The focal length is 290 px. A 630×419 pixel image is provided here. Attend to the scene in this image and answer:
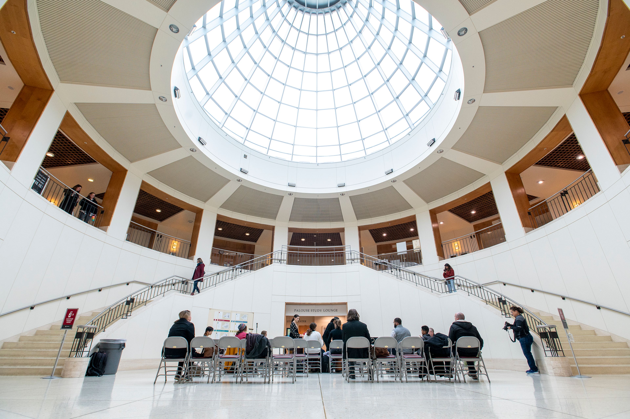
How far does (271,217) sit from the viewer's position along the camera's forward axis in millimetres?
18312

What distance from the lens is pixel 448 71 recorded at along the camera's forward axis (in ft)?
40.1

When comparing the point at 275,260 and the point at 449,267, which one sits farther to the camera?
the point at 275,260

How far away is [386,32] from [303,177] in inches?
332

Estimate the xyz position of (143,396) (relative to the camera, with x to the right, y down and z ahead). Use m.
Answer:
(-2.15, 2.35, 3.63)

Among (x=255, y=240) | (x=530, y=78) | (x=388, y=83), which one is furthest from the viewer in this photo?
(x=255, y=240)

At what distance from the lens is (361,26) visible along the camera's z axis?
583 inches

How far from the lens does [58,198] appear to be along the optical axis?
13.0 m

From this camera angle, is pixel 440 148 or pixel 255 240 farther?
pixel 255 240

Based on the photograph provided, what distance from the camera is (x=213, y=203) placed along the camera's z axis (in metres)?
16.6

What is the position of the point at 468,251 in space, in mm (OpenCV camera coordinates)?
(9220, 2528, 17375)

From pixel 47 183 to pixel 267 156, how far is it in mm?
9617

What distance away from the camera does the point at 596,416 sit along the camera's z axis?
2.35 metres

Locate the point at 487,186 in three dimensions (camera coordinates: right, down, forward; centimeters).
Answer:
(854, -113, 1429)

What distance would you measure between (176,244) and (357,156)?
41.0 feet

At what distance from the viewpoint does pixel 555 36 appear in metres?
8.08

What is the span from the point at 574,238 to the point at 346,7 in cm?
1414

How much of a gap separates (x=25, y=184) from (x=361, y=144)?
48.5ft

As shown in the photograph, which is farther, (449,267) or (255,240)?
(255,240)

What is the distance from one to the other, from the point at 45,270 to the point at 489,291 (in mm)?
15036

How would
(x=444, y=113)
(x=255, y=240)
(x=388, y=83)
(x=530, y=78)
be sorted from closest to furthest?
(x=530, y=78), (x=444, y=113), (x=388, y=83), (x=255, y=240)

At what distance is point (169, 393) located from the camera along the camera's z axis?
3904mm

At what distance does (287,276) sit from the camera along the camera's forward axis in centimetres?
1497
